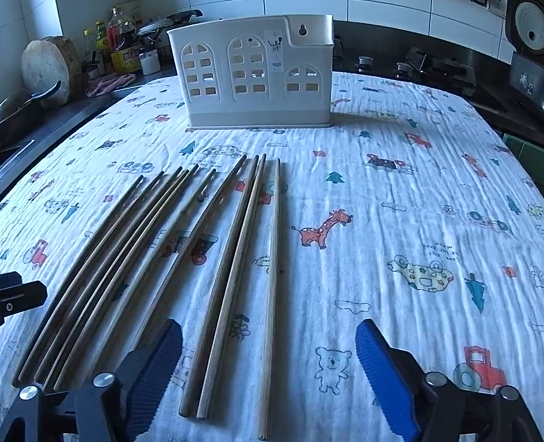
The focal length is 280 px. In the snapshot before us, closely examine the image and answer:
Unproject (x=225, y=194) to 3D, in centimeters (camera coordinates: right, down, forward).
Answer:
(-4.1, -2.3, 24.7)

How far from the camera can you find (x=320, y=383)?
128 millimetres

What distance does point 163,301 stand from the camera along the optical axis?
0.17 m

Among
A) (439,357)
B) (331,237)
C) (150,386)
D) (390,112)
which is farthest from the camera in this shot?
(390,112)

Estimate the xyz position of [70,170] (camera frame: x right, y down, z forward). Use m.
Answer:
(-0.289, -0.082, 0.331)

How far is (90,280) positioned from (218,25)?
286 mm

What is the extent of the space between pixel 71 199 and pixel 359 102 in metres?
0.43

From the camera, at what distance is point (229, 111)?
1.107ft

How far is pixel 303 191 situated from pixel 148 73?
876 millimetres

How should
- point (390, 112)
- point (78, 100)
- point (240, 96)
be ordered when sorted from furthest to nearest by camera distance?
point (78, 100) → point (390, 112) → point (240, 96)

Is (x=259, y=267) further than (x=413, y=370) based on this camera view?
Yes

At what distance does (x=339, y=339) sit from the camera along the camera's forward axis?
0.15 meters

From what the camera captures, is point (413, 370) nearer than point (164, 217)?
Yes

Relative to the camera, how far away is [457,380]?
0.12 meters

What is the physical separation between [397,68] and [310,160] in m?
0.61

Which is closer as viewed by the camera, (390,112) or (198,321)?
(198,321)

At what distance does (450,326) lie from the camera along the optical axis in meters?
0.14

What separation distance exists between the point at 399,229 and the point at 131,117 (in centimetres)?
47.2

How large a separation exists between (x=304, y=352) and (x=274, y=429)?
0.149 feet

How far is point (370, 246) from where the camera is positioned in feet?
0.64

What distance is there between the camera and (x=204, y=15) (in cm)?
97.2

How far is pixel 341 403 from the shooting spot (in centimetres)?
11.9

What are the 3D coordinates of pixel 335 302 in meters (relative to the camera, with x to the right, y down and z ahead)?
(0.038, 0.049, 0.164)
